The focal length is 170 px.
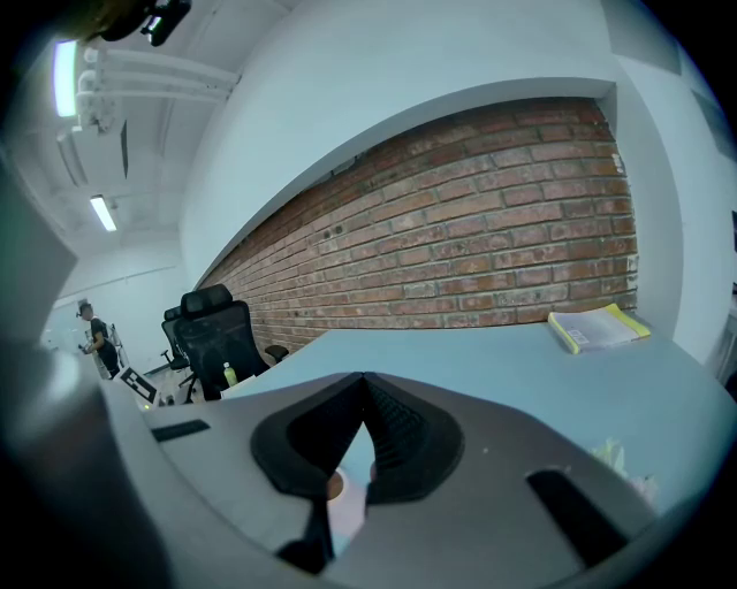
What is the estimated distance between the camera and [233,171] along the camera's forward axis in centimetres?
84.3

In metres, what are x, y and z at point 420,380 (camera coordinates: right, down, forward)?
(0.126, 0.208, 0.358)

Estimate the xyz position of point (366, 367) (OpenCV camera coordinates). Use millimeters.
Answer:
(4, 222, 462)

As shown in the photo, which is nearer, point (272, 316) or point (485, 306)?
point (485, 306)

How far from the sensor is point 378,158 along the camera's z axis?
535 mm

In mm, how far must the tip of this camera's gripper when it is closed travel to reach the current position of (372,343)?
517

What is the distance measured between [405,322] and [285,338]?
924 millimetres

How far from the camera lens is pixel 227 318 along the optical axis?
984 mm

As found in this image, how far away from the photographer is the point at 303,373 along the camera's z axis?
495mm

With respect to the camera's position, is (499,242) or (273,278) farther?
(273,278)

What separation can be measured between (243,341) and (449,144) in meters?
1.478

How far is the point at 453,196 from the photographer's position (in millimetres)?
457

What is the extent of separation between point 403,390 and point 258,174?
103.5 cm

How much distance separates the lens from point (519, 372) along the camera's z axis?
27.2 centimetres

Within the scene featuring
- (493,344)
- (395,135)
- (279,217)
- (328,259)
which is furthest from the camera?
(279,217)

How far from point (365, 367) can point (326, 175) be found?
0.742 m

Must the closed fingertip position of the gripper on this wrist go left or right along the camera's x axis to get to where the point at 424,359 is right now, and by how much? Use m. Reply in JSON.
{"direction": "right", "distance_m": 0.165}

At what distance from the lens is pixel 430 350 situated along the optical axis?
469 mm

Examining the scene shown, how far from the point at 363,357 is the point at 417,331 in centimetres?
22.0

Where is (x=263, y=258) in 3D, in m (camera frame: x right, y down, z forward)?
(-0.686, -0.205, 1.065)

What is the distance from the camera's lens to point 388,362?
0.462 meters

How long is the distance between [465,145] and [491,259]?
13.97 inches

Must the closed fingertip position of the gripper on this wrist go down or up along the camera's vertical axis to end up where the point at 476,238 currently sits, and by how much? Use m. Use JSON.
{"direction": "up", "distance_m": 0.202}

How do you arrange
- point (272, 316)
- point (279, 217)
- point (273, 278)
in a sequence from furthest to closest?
point (272, 316) > point (273, 278) > point (279, 217)

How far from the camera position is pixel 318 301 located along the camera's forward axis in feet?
2.846

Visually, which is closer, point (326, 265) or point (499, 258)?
point (499, 258)

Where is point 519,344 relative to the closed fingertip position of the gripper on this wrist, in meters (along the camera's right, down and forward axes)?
(0.408, 0.092, 0.245)
